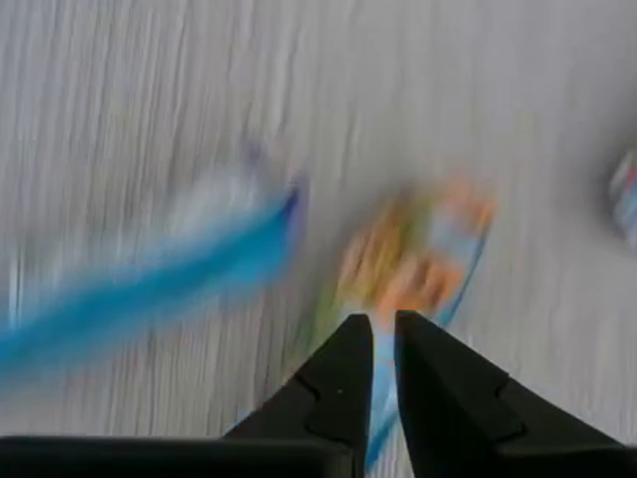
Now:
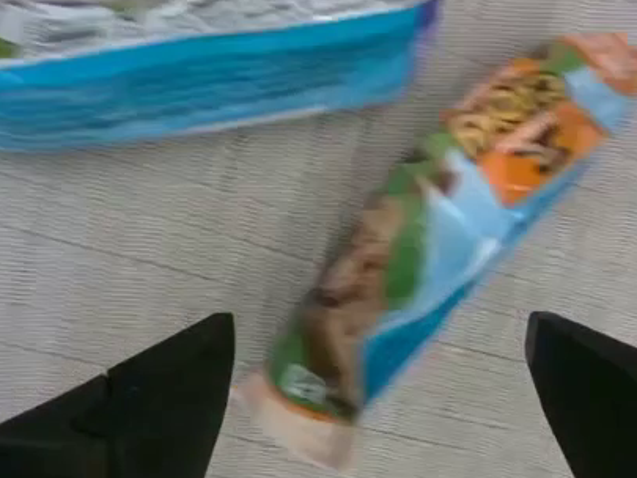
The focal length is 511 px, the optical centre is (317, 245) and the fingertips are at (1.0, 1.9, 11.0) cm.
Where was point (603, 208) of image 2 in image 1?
[495, 318]
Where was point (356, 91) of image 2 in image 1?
[243, 280]
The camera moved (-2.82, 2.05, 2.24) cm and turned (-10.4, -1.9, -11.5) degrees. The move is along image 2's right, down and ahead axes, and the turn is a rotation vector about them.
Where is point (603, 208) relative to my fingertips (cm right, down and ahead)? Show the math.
Match in image 1: (495, 318)
Lens distortion: small
With the camera's turn undone = (495, 318) rotated by (10.4, 1.9, 11.5) degrees = (502, 261)
Shift in x = 502 - 603 = -101 px
Pixels from centre = 502 - 317 = 185 px
Depth = (focal length × move right - pixels from centre × move ahead) / shift = (511 × (-2.82) - 185 × 2.24) / (-101) = (-1441.02 - 414.4) / (-101) = -1855.42 / (-101) = 18.4 cm
Right of the camera = (x - centre x) × depth / focal length = (603 - 317) × 18.4 / 511 = 10.3 cm
Down from the camera = (y - centre y) × depth / focal length = (208 - 245) × 18.4 / 511 = -1.3 cm
Offset = (right, down, depth) - fingertips = (10.3, -1.3, 18.4) - (1.0, 1.9, 11.0) = (9.3, -3.2, 7.4) cm
Would closing now pinch that exact spot? no
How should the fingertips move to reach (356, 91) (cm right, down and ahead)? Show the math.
Match in image 1: (243, 280)
Lens distortion: small
With the camera's turn undone = (243, 280) rotated by (10.4, 1.9, 11.5) degrees = (264, 174)
Shift in x = 264 - 356 = -92 px
Pixels from centre = 264 - 317 = -53 px
Depth = (focal length × move right - pixels from centre × move ahead) / shift = (511 × (-2.82) - (-53) × 2.24) / (-92) = (-1441.02 - (-118.72)) / (-92) = -1322.3 / (-92) = 14.4 cm
Right of the camera = (x - centre x) × depth / focal length = (356 - 317) × 14.4 / 511 = 1.1 cm
Down from the camera = (y - centre y) × depth / focal length = (91 - 245) × 14.4 / 511 = -4.3 cm
Offset = (right, down, depth) - fingertips = (1.1, -4.3, 14.4) - (1.0, 1.9, 11.0) = (0.1, -6.2, 3.4) cm
Would closing now pinch that exact spot? no
